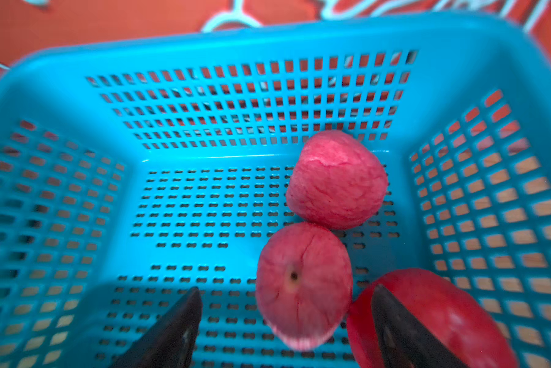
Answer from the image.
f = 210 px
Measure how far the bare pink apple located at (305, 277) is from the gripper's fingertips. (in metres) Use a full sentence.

The distance from the fingertips to the bare pink apple located at (305, 277) is 0.021 metres.

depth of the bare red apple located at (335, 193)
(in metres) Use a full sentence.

The camera sees the bare red apple located at (335, 193) at a depth of 0.135 metres.

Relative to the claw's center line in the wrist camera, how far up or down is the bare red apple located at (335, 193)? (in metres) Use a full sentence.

According to the wrist camera, the bare red apple located at (335, 193) sits relative to the claw's center line at 0.020 metres up.

